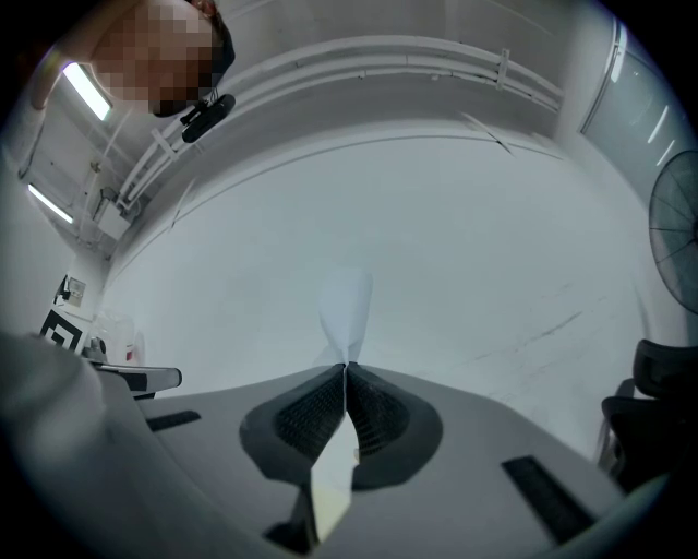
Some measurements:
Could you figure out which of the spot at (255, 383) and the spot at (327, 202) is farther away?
The spot at (327, 202).

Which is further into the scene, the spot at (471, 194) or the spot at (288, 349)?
The spot at (471, 194).

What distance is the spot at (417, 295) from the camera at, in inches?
16.4in.

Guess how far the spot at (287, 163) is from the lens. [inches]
31.6in.

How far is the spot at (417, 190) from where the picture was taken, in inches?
21.9in.

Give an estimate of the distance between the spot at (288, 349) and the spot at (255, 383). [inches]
6.0in.

